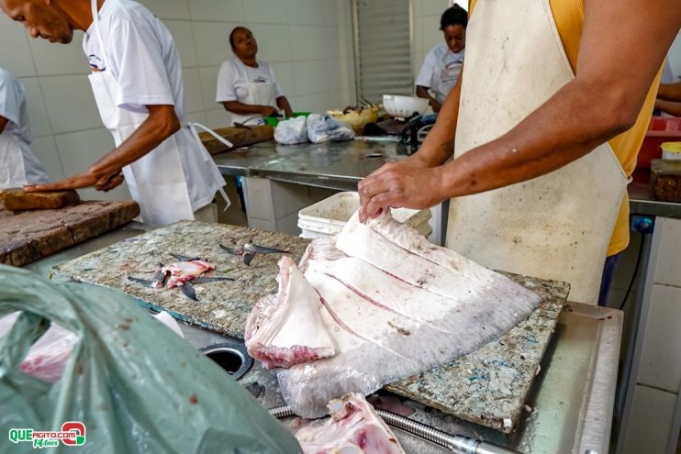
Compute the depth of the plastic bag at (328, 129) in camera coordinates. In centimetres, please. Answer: Around 257.3 centimetres
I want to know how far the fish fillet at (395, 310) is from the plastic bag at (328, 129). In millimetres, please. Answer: Around 1744 millimetres
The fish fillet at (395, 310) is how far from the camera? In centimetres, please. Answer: Around 92.6 centimetres
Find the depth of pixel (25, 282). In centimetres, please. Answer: Around 59.2 centimetres
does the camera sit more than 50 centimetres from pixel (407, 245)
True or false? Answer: True
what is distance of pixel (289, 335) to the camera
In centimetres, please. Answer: Around 86.0 centimetres
